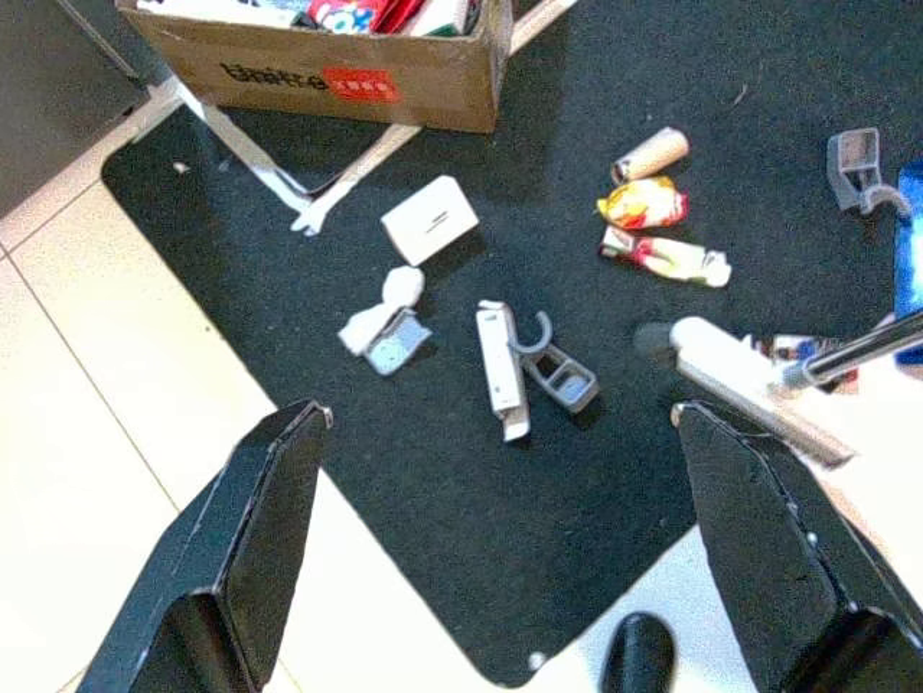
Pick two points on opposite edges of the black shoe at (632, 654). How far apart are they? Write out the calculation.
Physical size ~ 6.6 cm
Edge pixels: (611, 650), (672, 662)
Apparent size = sqrt((672 - 611)**2 + (662 - 650)**2) = 62 px
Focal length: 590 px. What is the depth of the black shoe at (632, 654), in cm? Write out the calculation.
Distance from the camera = focal length * physical size / apparent size = 590 * 6.6 / 62 = 62.8 cm
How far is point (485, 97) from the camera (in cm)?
73.2
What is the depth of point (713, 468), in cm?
9.7
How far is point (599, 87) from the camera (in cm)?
79.8
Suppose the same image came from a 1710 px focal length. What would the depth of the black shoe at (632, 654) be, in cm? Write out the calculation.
Distance from the camera = focal length * physical size / apparent size = 1710 * 6.6 / 62 = 182.0 cm
